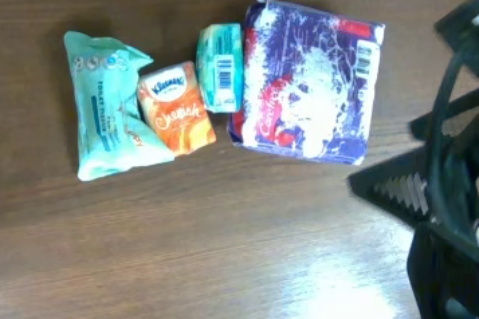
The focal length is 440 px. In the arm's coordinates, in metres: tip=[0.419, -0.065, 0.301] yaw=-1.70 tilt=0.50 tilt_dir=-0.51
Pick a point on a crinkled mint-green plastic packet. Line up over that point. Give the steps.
Crinkled mint-green plastic packet: pixel (120, 144)
Spot straight below the gripper: (130, 138)
Offset right in the image ≈ -0.009 m
Offset up in the image ≈ -0.004 m
Image right, in the arm's axes = (cos(yaw), sin(yaw)) = (cos(-1.70), sin(-1.70)) = (-0.129, -0.992)
Image up, in the arm's axes = (-sin(yaw), cos(yaw)) = (0.992, -0.129)
Move = offset right × image right + offset up × image up = -0.009 × (-0.129, -0.992) + (-0.004) × (0.992, -0.129) = (-0.003, 0.009) m
Target = tip + move = (0.419, -0.065) + (-0.003, 0.009) = (0.416, -0.056) m
Length of the move = √((-0.003)² + 0.009²) = 0.009 m
Lined up already (within 0.02 m)? 0.009 < 0.02, so yes
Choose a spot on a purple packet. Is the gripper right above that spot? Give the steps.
Purple packet: pixel (301, 119)
Spot straight below the gripper: (130, 138)
Offset right in the image ≈ 0.142 m
Offset up in the image ≈ 0.015 m
Image right, in the arm's axes = (cos(yaw), sin(yaw)) = (cos(-1.70), sin(-1.70)) = (-0.129, -0.992)
Image up, in the arm's axes = (-sin(yaw), cos(yaw)) = (0.992, -0.129)
Move = offset right × image right + offset up × image up = 0.142 × (-0.129, -0.992) + 0.015 × (0.992, -0.129) = (-0.003, -0.143) m
Target = tip + move = (0.419, -0.065) + (-0.003, -0.143) = (0.416, -0.208) m
Length of the move = √((-0.003)² + (-0.143)²) = 0.143 m
Lined up (within 0.02 m)? 0.143 ≥ 0.02, so no
